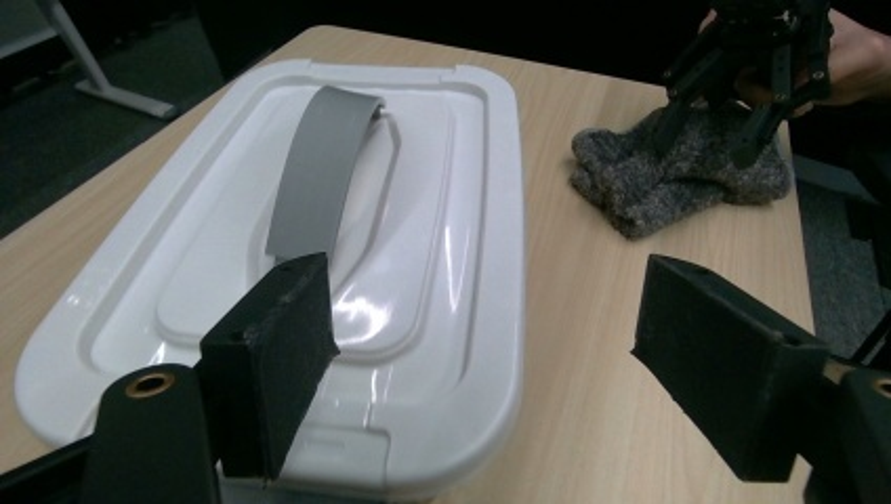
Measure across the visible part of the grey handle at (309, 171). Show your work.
True span ≈ 2.6 cm
Edges: (286, 164), (348, 184)
Span in the image = √((348 − 286)² + (184 − 164)²) = 65 px
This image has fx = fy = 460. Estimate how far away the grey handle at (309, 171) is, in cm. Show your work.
Distance from the camera = focal length × true span ÷ span in the image = 460 × 2.6 ÷ 65 = 18.4 cm
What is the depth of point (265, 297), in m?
0.079
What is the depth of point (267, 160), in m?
0.231
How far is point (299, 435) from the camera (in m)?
0.136
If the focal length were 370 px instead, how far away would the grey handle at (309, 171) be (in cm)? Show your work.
Distance from the camera = focal length × true span ÷ span in the image = 370 × 2.6 ÷ 65 = 14.8 cm
